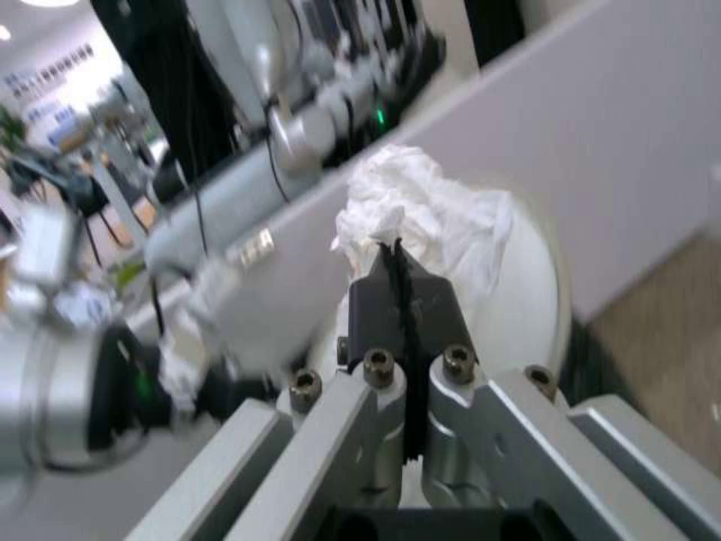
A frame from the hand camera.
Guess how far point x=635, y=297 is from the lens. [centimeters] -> Maybe 67 centimeters.
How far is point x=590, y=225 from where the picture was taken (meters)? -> 0.60 meters, roughly.
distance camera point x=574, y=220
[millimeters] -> About 588 millimeters from the camera.
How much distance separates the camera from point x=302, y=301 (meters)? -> It's roughly 0.49 meters from the lens.
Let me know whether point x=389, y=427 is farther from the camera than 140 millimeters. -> no
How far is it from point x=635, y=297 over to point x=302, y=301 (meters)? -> About 0.61 meters.
